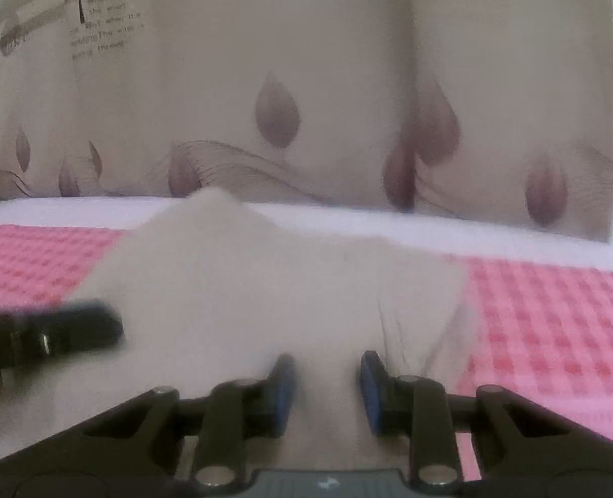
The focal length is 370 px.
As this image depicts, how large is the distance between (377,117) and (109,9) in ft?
1.206

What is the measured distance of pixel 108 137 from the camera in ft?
1.576

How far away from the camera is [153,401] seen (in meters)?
0.077

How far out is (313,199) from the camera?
1.502ft

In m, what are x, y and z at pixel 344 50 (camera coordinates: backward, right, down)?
(-0.366, 0.037, -0.212)

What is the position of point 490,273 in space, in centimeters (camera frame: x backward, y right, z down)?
(-30.3, 15.9, 2.0)

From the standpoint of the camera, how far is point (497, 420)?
0.068m

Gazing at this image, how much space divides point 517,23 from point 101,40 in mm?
474

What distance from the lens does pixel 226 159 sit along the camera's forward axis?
46.6 cm

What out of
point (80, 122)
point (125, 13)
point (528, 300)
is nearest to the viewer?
point (528, 300)

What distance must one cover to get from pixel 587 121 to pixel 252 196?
41.1 centimetres

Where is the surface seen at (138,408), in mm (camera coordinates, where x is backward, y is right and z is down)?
(-74, -38, 35)

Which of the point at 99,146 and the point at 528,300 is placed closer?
the point at 528,300

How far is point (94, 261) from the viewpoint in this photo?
356 mm

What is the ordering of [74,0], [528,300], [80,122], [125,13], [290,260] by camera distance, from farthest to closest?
[80,122] → [125,13] → [74,0] → [528,300] → [290,260]

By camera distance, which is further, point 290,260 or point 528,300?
point 528,300

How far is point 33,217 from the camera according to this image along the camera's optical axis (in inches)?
19.54

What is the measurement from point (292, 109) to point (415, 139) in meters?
0.142

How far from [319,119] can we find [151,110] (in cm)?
22.7

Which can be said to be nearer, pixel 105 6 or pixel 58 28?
pixel 105 6

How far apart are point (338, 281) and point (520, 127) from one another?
0.947 feet

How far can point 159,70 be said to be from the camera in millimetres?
426

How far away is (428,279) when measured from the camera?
188 millimetres
